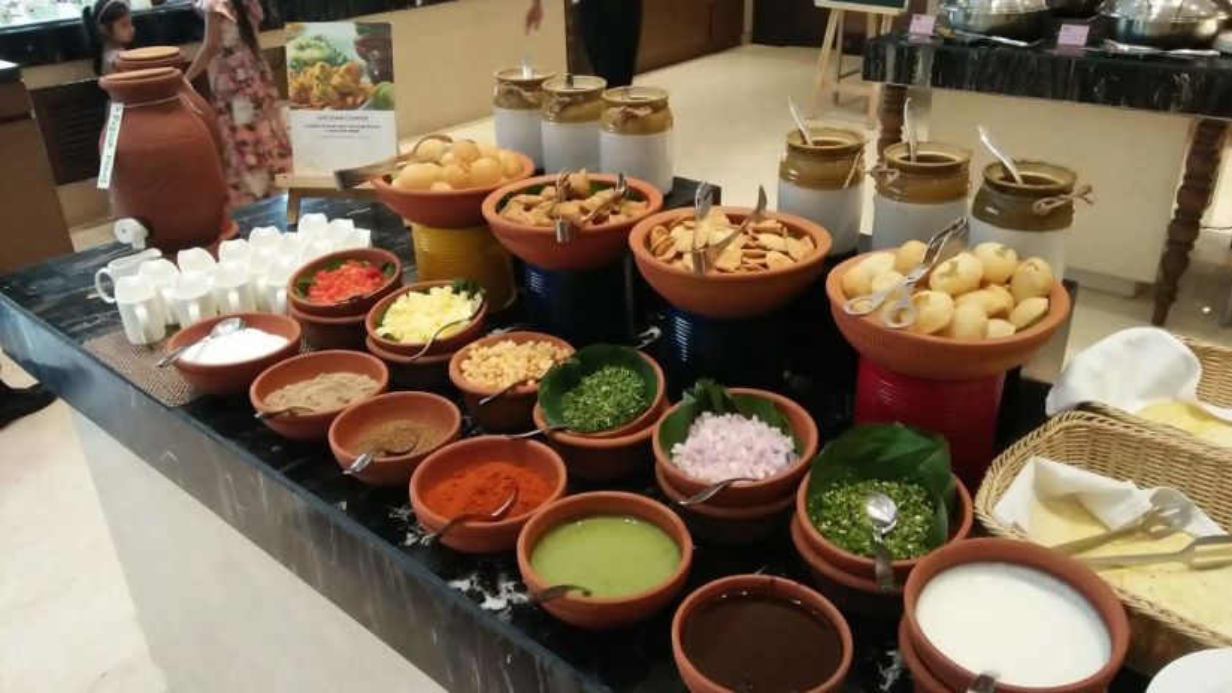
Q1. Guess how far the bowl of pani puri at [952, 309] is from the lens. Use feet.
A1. Around 4.5 feet

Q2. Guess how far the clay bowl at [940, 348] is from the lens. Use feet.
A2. Around 4.4 feet

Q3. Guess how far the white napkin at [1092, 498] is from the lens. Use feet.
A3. Around 4.5 feet

